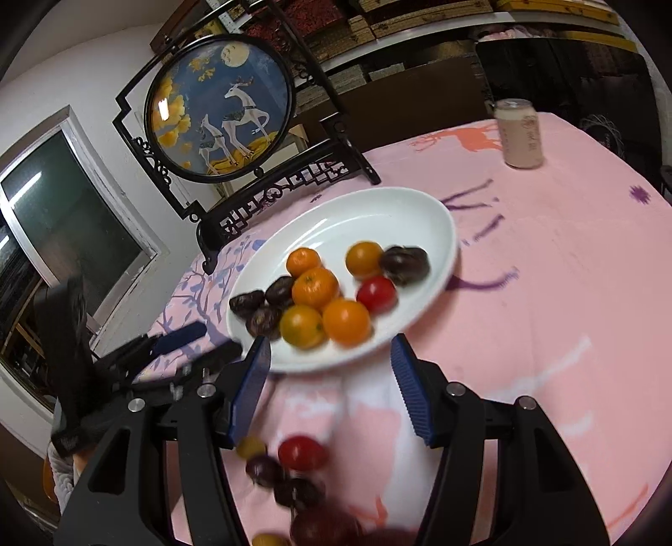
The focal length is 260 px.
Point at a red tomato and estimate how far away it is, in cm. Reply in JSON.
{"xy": [376, 292], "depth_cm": 20.1}
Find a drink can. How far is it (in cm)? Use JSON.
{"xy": [516, 116], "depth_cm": 21.6}
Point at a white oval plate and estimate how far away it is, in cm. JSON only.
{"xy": [402, 216], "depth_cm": 29.2}
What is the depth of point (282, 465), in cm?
14.0
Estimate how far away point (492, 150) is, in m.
0.33
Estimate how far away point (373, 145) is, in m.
1.07
